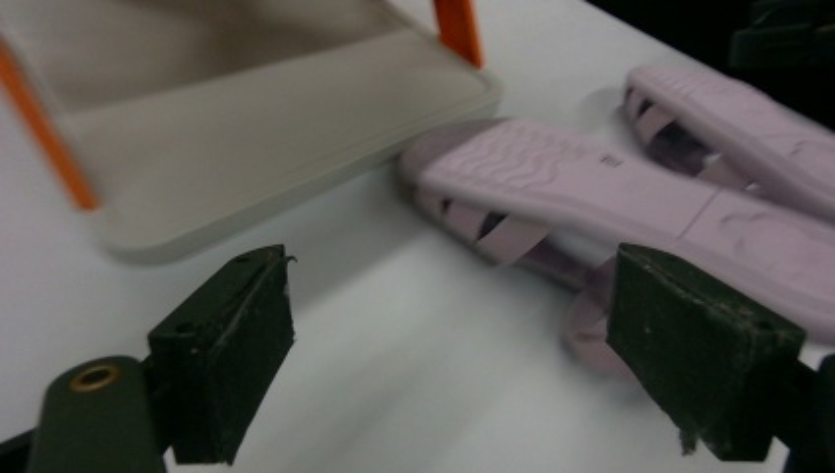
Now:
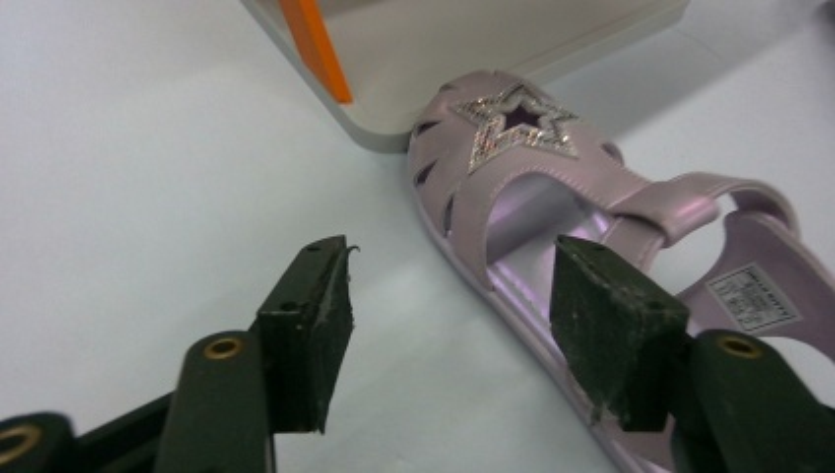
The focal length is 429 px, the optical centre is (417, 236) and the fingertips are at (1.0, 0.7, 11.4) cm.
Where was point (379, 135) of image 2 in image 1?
[136, 245]
